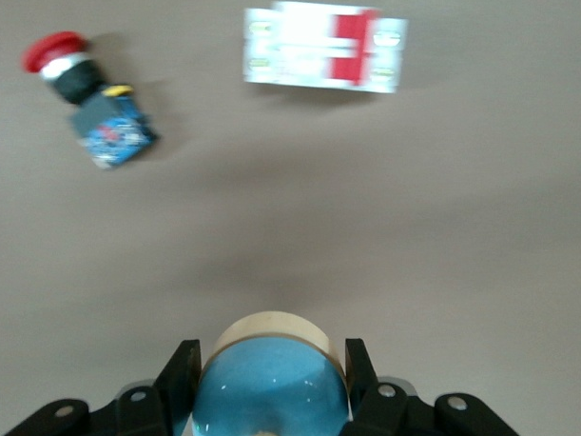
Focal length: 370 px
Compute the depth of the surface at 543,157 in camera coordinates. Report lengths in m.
about 0.241 m
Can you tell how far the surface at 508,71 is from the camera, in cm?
about 22.5 cm
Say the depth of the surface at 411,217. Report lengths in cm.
about 26.1 cm
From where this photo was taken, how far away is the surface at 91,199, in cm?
about 27.2 cm
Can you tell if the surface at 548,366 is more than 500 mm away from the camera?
nope
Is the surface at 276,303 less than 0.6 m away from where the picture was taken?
yep
